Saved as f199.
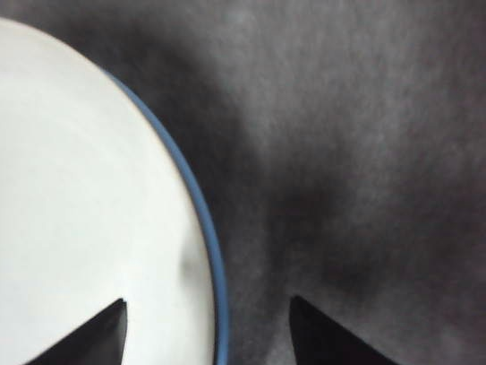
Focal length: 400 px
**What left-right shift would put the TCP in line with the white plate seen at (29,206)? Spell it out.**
seven centimetres to the left

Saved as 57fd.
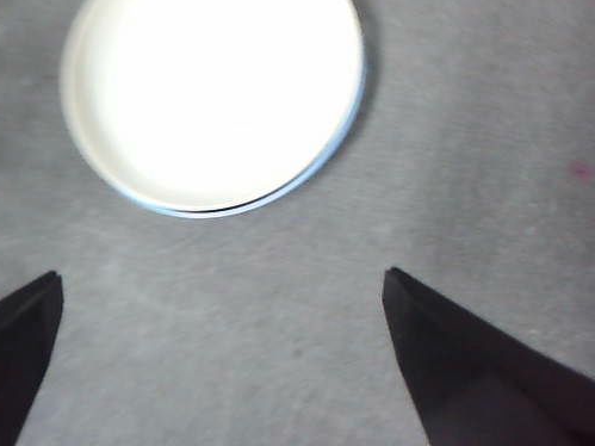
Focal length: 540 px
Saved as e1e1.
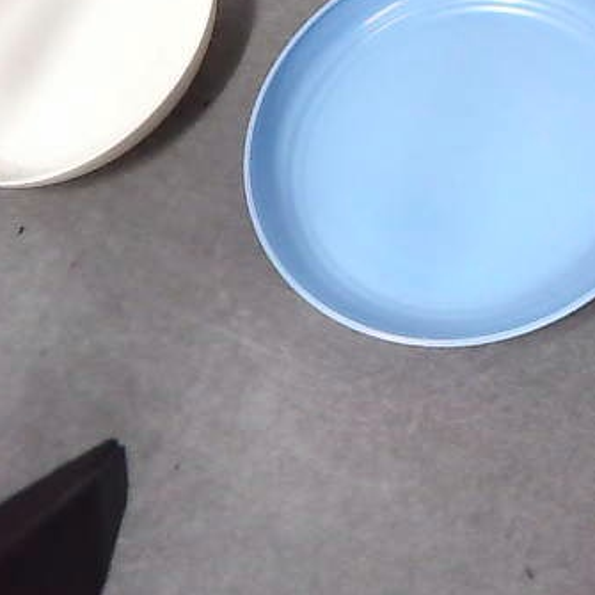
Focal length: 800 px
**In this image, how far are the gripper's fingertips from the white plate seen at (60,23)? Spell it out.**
forty-three centimetres

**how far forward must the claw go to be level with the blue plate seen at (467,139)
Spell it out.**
twenty-seven centimetres

